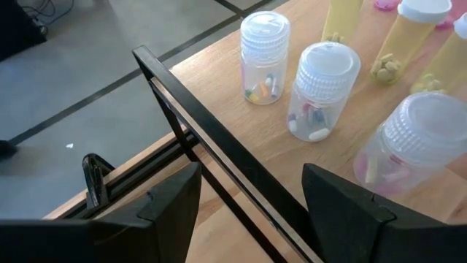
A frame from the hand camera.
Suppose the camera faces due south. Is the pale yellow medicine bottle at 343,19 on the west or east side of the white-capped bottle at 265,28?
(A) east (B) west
(B)

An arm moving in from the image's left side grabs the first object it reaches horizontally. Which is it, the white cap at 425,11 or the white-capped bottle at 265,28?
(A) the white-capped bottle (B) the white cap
(A)

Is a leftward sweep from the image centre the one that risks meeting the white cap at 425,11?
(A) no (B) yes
(A)

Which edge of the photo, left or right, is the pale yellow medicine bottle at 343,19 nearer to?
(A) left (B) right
(B)

